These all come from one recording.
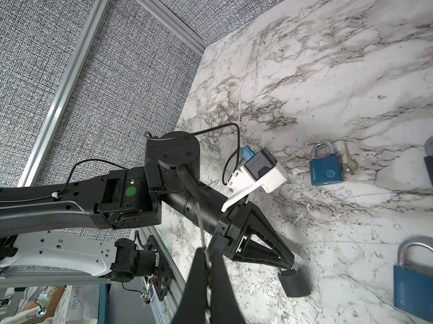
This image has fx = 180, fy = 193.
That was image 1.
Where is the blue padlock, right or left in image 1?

right

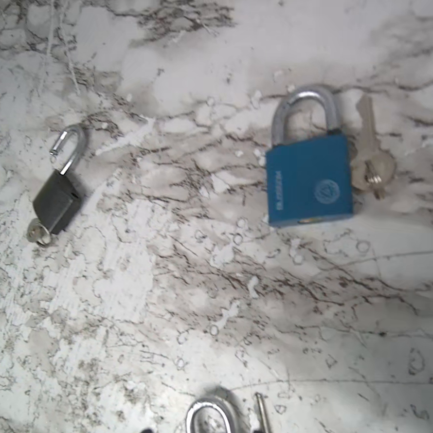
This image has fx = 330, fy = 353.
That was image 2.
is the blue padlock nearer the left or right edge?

right

